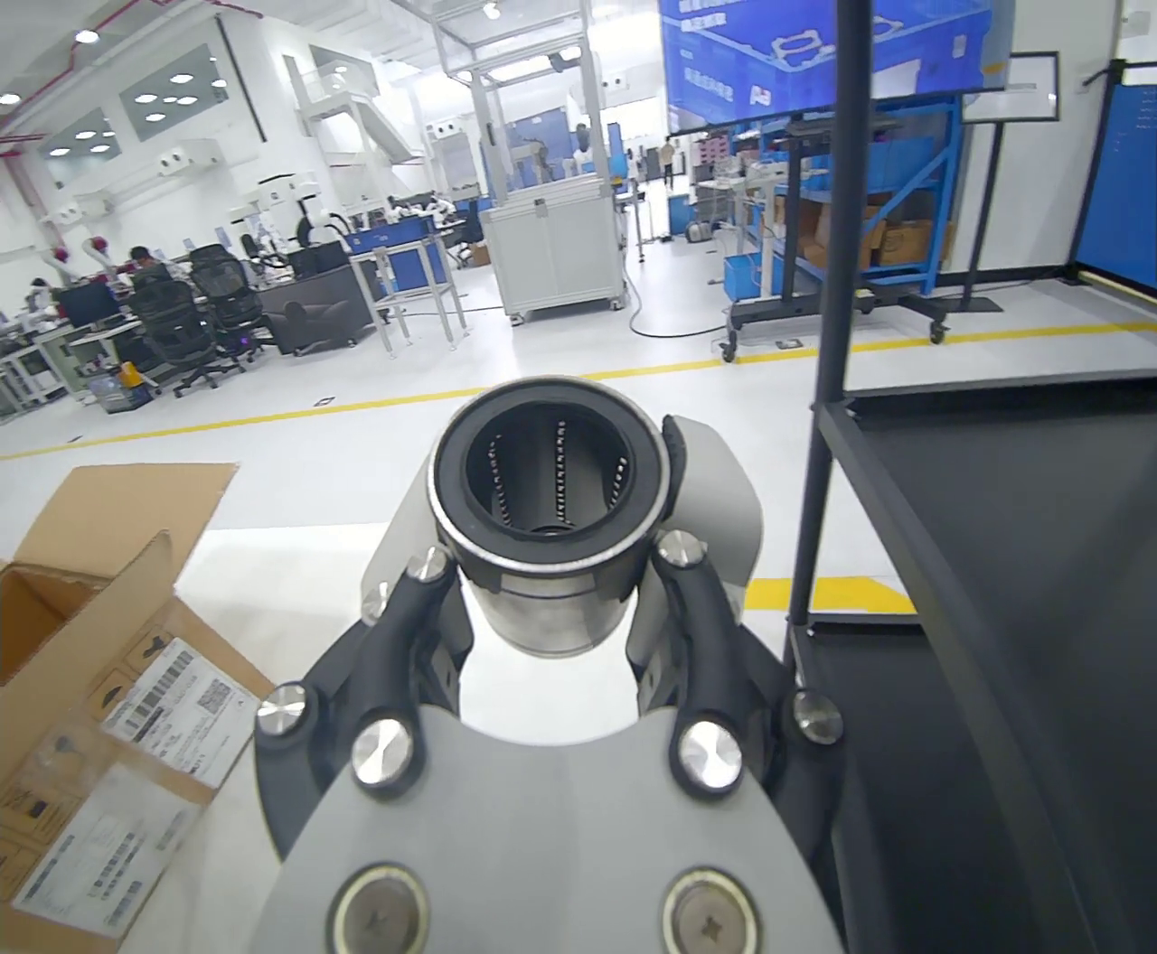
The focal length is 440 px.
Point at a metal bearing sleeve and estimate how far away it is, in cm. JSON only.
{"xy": [551, 580], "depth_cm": 8.0}
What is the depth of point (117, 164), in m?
4.750
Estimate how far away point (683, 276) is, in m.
3.521
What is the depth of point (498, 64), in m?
2.691
